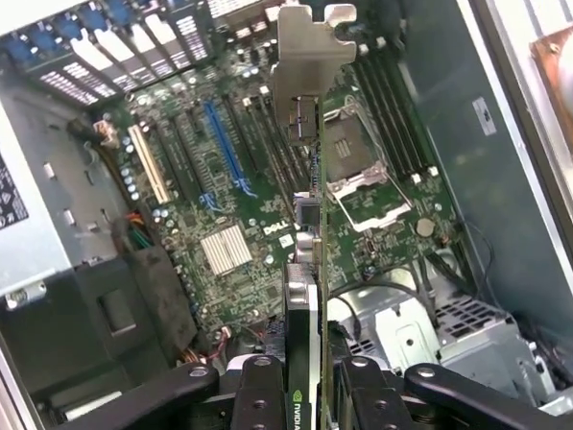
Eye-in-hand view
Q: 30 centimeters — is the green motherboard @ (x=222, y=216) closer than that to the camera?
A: No
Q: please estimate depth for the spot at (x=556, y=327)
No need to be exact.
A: 32 centimeters, roughly.
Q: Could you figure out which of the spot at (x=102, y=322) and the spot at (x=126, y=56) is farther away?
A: The spot at (x=126, y=56) is farther.
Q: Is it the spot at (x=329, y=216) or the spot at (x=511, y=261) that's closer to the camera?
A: It's the spot at (x=511, y=261).
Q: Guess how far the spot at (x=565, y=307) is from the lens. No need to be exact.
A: The camera is 29 centimeters from the spot at (x=565, y=307).
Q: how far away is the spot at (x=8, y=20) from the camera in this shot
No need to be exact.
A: The depth is 26 centimeters.
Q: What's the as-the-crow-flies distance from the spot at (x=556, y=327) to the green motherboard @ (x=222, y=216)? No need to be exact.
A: Roughly 33 centimeters.
